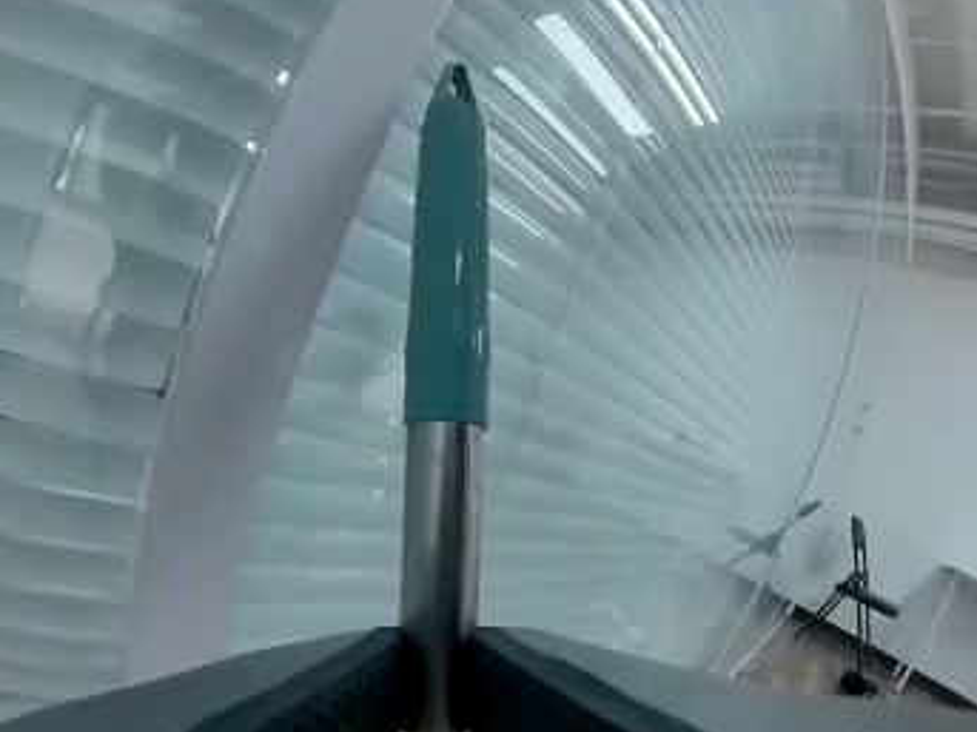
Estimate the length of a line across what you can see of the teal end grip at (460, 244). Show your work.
Real span ≈ 1.8 cm
Endpoints: (414, 244), (485, 244)
Span in the image = 485 - 414 = 71 px
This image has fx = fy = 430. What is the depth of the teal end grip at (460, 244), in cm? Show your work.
Depth = focal length · real span / span in the image = 430 · 1.8 / 71 = 10.9 cm
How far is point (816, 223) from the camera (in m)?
0.420
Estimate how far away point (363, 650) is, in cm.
9.0
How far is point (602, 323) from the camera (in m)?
0.259
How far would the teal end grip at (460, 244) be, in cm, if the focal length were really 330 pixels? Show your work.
Depth = focal length · real span / span in the image = 330 · 1.8 / 71 = 8.4 cm
